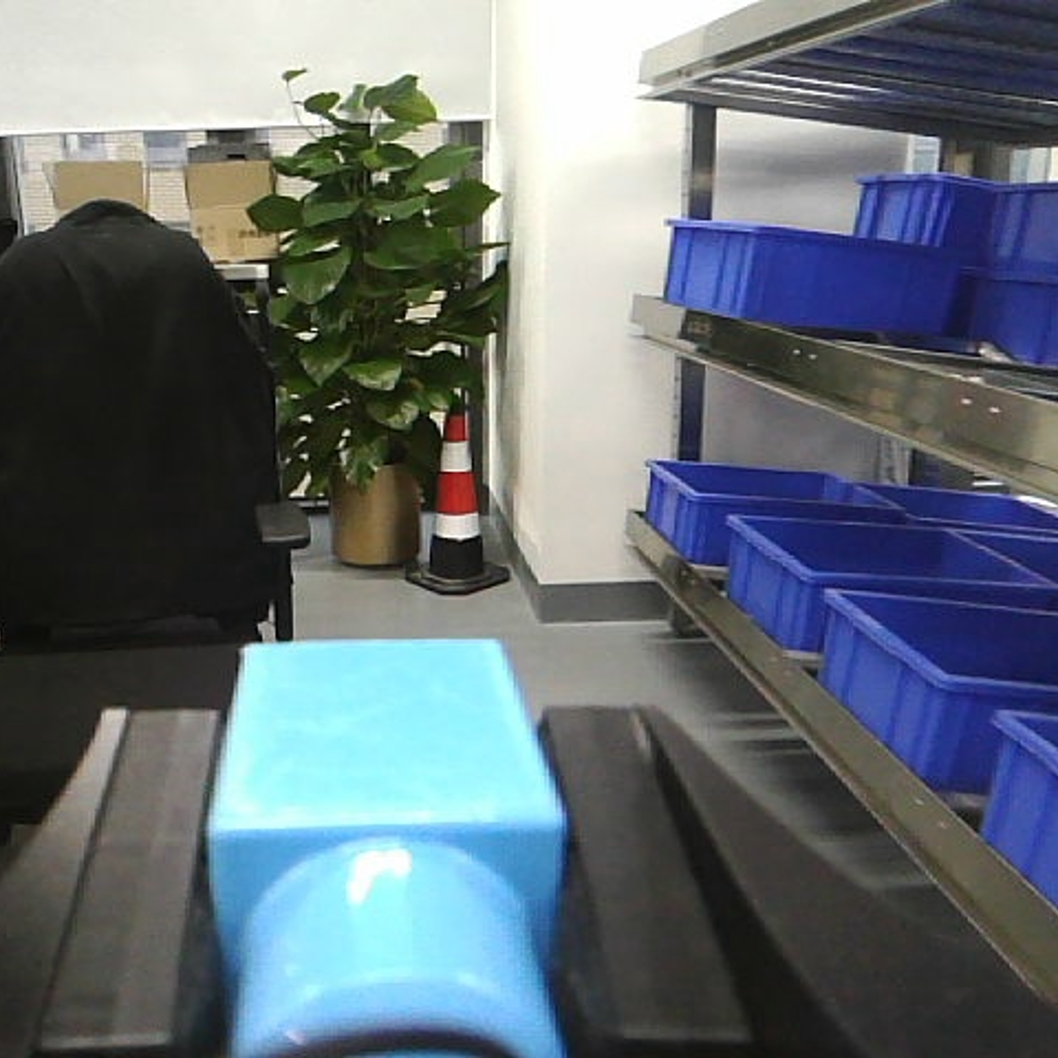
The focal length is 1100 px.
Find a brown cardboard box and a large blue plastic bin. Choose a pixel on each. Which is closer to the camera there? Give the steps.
Brown cardboard box: at (223, 188), depth ≈ 303.7 cm
Large blue plastic bin: at (922, 671), depth ≈ 139.7 cm
Depths: 139.7 < 303.7
Closer to the camera: large blue plastic bin
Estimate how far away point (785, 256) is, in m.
1.869
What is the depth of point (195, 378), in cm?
184.3
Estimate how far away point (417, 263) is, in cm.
287.4
